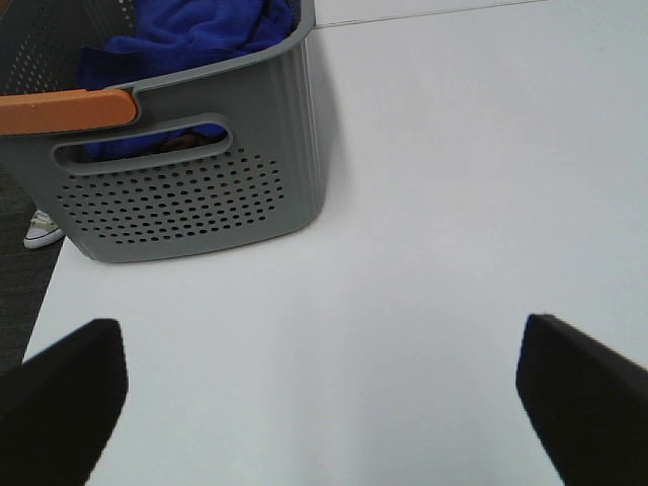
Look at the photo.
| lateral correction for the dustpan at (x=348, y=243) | Not visible. |
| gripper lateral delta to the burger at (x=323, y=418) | Not in frame. |
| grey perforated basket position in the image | (x=203, y=192) |
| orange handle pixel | (x=66, y=108) |
